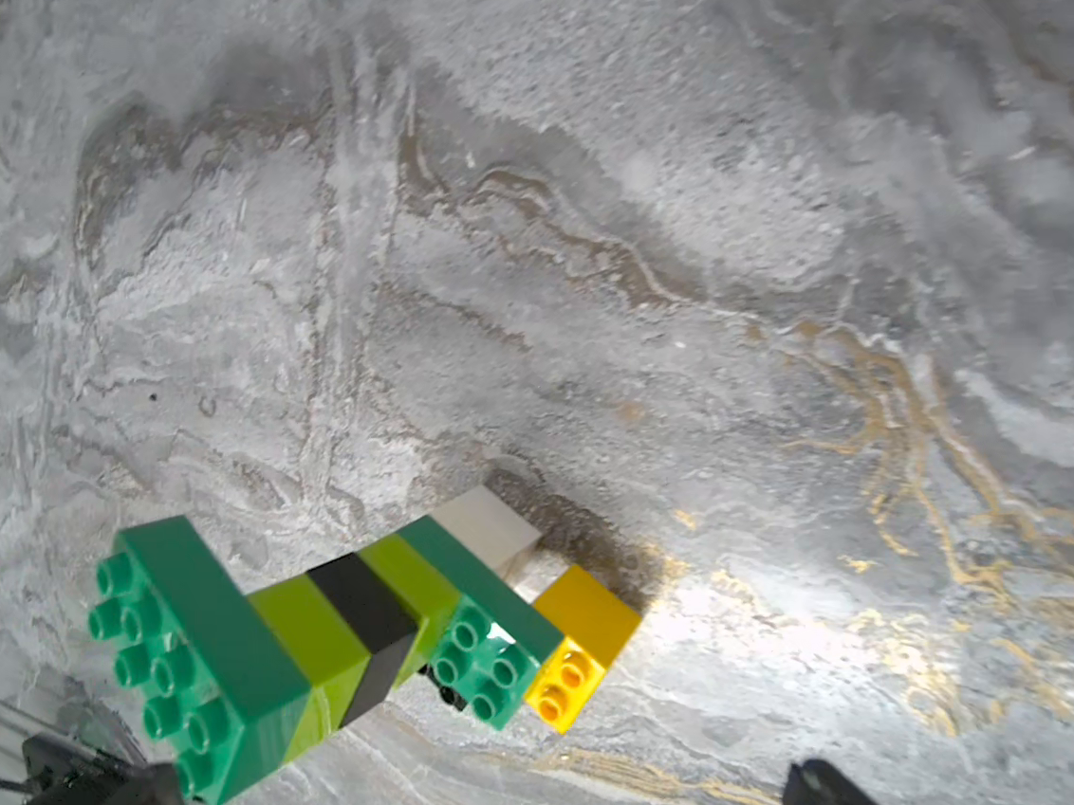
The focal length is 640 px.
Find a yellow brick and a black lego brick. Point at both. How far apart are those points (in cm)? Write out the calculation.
Yellow brick: at (581, 606), depth ~ 22.6 cm
Black lego brick: at (365, 602), depth ~ 18.2 cm
Offset in the image plane ~ 6.9 cm
Depth offset = 22.6 - 18.2 = 4.4 cm
Total distance = sqrt(offset in the image plane**2 + depth offset**2) = sqrt(6.9**2 + 4.4**2) = 8.2 cm
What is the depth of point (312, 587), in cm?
17.9
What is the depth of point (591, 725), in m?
0.26
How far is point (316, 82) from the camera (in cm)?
27.0
